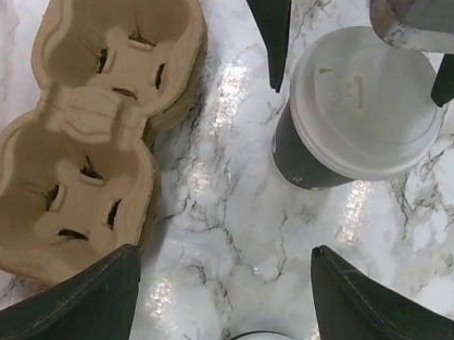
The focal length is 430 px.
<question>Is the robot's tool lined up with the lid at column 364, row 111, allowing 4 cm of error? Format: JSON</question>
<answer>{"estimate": false}</answer>
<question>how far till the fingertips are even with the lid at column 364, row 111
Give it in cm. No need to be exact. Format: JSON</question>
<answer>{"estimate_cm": 10}</answer>
